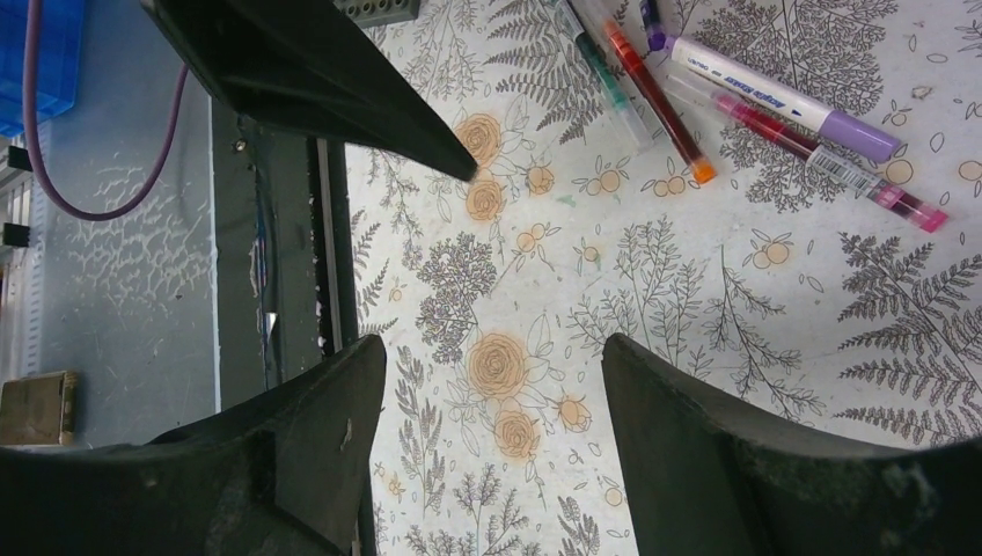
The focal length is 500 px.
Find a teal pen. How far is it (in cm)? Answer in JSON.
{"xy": [603, 70], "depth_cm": 28.7}
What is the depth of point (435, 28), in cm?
36.1
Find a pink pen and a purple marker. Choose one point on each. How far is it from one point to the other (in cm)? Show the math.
Pink pen: pixel (834, 162), depth ≈ 22.7 cm
Purple marker: pixel (788, 97), depth ≈ 23.9 cm
Offset across the image ≈ 3.7 cm
Depth offset = 23.9 - 22.7 = 1.2 cm
Distance = √(offset across the image² + depth offset²) = √(3.7² + 1.2²) = 3.9 cm
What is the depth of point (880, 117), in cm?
22.9
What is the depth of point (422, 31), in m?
0.367
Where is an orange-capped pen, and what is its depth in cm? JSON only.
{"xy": [661, 104], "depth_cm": 26.9}
